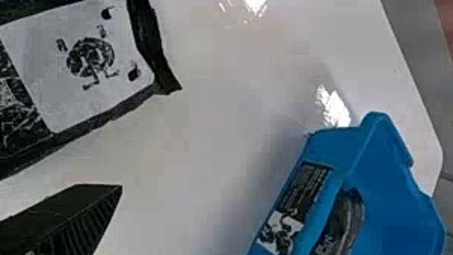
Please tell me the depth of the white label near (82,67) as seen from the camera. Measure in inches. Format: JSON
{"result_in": 6.6}

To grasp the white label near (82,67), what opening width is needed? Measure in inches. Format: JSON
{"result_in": 2.2}

